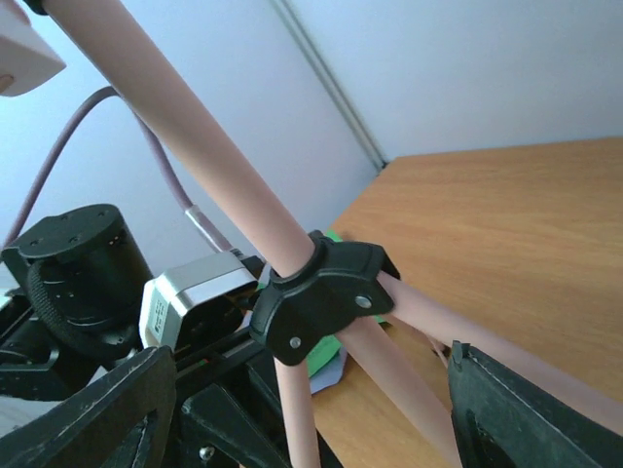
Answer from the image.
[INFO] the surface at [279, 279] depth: 14.1 cm
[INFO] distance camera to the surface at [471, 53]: 59.1 cm
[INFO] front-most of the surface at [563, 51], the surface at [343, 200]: the surface at [563, 51]
